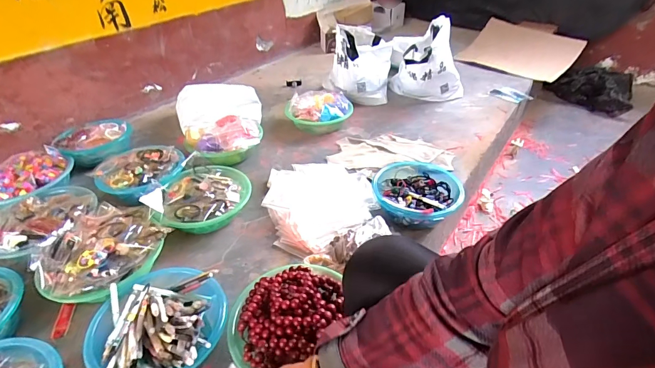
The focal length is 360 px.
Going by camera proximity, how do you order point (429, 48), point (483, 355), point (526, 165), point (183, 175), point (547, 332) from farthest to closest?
point (526, 165) → point (429, 48) → point (183, 175) → point (483, 355) → point (547, 332)

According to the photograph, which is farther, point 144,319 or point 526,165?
point 526,165

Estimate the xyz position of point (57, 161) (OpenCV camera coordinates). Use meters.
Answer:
(-0.784, -0.064, 1.056)

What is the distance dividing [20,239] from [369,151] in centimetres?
93.7

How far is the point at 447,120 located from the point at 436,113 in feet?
0.223

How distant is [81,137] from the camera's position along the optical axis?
112.8 centimetres

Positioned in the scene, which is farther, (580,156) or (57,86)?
(580,156)

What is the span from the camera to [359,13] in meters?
2.107

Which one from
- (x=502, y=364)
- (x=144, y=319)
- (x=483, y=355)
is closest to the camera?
(x=502, y=364)

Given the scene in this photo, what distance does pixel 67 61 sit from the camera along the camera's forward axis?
47.40 inches

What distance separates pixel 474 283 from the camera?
0.309 metres

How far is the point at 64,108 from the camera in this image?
1.255 meters

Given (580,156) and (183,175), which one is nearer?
(183,175)

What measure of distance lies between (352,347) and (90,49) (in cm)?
134.3

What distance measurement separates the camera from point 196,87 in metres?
1.480

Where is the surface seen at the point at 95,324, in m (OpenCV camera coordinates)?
(-0.386, 0.234, 0.605)

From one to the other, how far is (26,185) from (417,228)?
1020 mm

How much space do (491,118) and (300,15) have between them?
50.39 inches

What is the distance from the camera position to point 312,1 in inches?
82.05

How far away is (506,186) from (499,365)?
123.9cm

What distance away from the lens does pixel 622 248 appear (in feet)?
0.606

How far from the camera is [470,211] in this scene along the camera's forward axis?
1.230m

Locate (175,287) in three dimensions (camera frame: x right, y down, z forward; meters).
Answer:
(-0.292, 0.198, 0.697)
